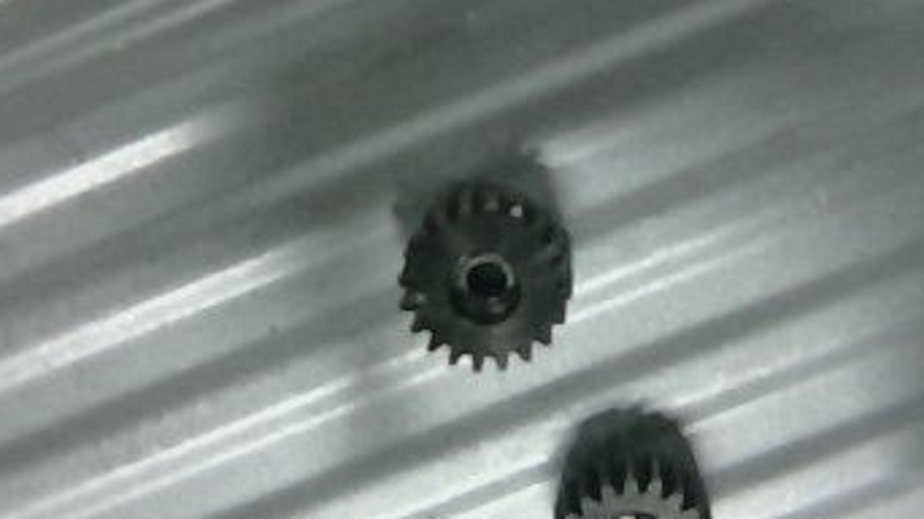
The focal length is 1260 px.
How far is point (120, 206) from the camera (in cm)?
16.2
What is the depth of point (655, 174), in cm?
16.3
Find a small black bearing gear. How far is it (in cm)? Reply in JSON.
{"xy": [490, 255], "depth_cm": 15.4}
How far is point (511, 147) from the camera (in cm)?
16.2
